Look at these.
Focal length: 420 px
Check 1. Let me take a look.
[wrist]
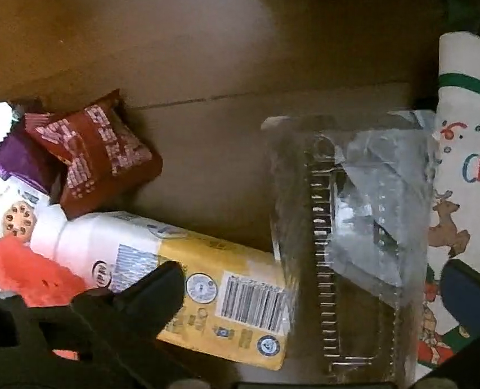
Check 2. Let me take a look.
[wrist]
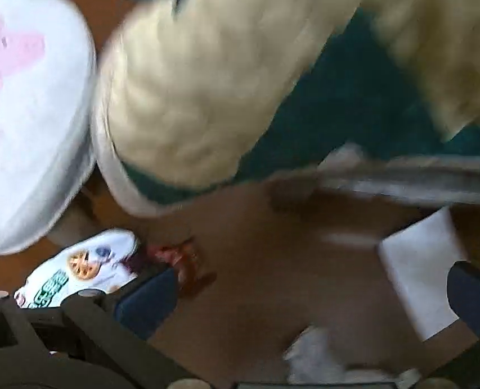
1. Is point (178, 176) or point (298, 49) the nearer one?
point (298, 49)
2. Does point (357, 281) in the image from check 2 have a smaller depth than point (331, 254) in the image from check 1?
no
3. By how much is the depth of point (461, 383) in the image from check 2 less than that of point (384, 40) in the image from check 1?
146 mm
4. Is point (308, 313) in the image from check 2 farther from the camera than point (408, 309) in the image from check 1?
yes
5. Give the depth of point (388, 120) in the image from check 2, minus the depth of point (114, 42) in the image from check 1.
-31 mm
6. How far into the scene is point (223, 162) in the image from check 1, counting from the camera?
215 mm
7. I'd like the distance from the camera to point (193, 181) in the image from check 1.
218 mm
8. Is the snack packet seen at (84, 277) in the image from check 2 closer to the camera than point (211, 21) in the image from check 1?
no
